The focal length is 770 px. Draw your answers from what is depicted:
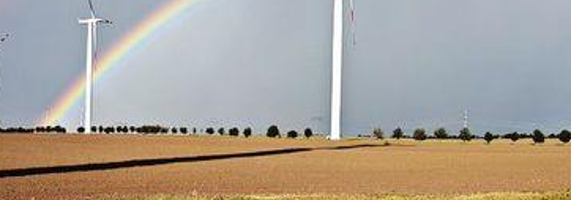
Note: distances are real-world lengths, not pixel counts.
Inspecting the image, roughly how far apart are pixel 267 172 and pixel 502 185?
18880 mm

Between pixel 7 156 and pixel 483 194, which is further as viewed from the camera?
pixel 7 156

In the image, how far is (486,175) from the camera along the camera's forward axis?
172 ft

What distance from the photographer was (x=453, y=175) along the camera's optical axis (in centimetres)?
5295

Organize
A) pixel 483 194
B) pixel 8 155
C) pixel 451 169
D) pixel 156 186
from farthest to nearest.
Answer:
1. pixel 8 155
2. pixel 451 169
3. pixel 156 186
4. pixel 483 194

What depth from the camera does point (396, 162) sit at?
72.0m

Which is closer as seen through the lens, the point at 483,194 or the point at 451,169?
the point at 483,194

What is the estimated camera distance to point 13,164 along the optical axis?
60.7 meters

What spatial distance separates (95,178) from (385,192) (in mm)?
19220

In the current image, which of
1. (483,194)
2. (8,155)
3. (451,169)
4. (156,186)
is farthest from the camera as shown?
(8,155)

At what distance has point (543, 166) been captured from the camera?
6630 cm

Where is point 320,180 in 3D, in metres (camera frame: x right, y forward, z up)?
(2.26, 47.40, -4.93)

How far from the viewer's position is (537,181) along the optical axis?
44794 mm

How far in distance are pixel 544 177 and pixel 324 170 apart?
16.7 meters

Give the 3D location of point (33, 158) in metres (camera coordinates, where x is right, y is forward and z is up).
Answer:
(-21.12, 70.00, -4.93)

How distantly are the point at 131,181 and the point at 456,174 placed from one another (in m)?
23.2

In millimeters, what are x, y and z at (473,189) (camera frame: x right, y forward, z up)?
(9690, 38632, -4655)

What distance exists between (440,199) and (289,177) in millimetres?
20971

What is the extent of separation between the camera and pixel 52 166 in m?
60.0

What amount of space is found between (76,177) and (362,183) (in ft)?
56.8

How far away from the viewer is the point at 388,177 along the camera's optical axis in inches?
2005

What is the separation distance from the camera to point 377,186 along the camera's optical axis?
4172 cm
